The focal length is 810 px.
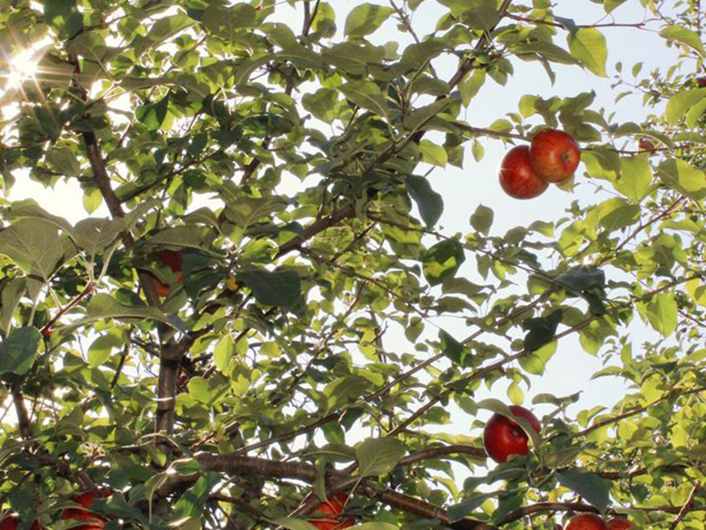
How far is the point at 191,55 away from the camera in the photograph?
8.13 ft

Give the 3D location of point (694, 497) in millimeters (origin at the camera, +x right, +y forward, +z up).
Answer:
(898, 2129, -611)

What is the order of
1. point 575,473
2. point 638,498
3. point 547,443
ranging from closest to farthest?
point 575,473, point 547,443, point 638,498

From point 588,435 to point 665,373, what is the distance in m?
0.28

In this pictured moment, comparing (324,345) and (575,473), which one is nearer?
(575,473)

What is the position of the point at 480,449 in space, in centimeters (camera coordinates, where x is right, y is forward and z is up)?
(37, 238, -54)

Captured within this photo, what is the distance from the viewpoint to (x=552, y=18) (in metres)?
1.61

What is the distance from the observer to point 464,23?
5.41 ft

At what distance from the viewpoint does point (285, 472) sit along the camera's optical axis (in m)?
2.12

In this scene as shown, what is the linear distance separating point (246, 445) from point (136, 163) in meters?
0.97

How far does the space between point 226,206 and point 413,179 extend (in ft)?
1.39

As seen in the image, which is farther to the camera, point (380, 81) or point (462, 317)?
point (462, 317)

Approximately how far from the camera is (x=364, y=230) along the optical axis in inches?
93.9

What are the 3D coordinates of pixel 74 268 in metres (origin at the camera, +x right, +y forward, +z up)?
(-0.80, 2.40, -0.01)

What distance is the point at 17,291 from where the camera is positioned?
1.36m

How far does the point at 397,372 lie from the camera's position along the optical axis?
8.37 feet

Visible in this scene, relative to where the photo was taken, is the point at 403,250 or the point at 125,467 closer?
the point at 125,467

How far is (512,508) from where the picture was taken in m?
1.83

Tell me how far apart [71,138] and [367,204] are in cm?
135

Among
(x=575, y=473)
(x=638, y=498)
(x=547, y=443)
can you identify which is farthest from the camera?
(x=638, y=498)

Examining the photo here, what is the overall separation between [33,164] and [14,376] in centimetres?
89

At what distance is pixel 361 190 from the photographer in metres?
1.79

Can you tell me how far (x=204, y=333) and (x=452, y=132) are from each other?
1062mm
